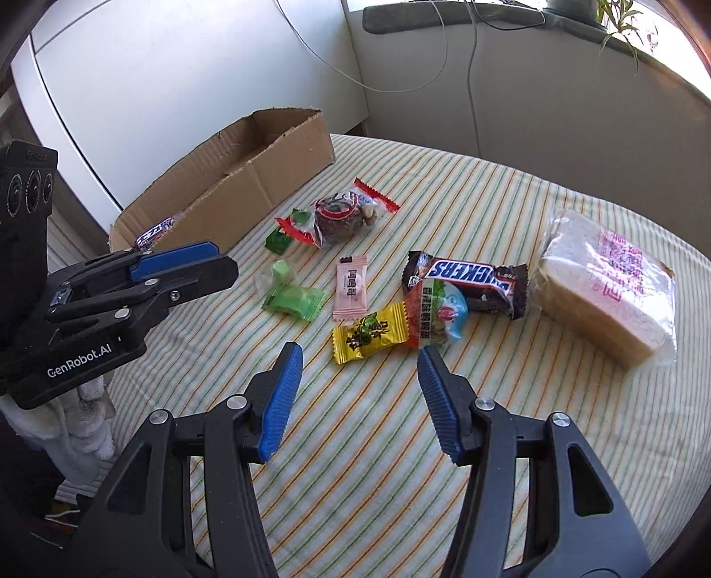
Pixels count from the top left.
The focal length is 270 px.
How far is point <519, 221> from where the picture was taken (inches)? Answer in a sentence. Answer: It's about 7.4 in away.
Distance from camera to point <460, 373>: does it exceed 7 in? Answer: nope
Which of point <129, 258> and point <450, 257> is the camera farther from? Answer in a sentence. Answer: I'd go with point <450, 257>.
How far away does point <239, 341> sit from the point where this was shot (inches)? Tell me briefly. Answer: 6.9 in or so.
Which one's nearer, point <177, 186> or point <374, 292>? Tell me briefly. Answer: Closer: point <374, 292>
What's the length of the vector from point <129, 258> to point <519, 221> (inches)? Tell me briefly. Answer: Around 10.9 in.
What's the straight distance from point <239, 341> over to point <460, 373> (inches)? Tell me briefly. Answer: Approximately 5.7 in.
